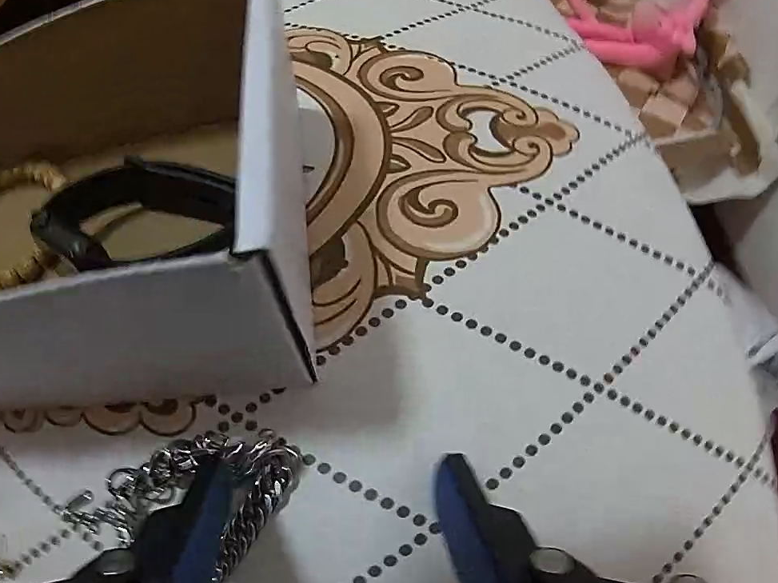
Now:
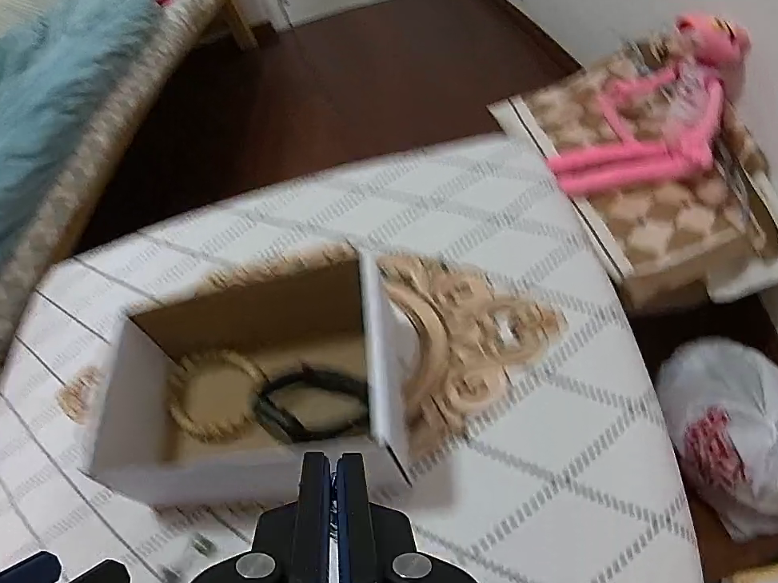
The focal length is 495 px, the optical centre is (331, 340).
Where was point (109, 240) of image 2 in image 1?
out of view
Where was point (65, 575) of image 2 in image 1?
out of view
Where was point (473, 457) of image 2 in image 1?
[438, 334]
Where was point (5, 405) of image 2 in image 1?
out of view
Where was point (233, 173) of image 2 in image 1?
hidden
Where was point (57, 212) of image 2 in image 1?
out of view
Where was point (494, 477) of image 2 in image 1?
[479, 371]
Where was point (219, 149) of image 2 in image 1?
hidden
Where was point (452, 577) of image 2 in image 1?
on the gripper
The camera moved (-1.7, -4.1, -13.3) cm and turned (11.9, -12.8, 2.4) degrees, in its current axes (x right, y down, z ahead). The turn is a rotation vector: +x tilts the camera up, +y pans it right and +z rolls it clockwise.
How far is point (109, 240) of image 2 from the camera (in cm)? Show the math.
Match in image 1: out of view, so can't triangulate
Estimated depth ≈ 137.6 cm
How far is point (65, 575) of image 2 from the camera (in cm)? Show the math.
Match in image 1: out of view, so can't triangulate
Estimated depth ≈ 29.6 cm
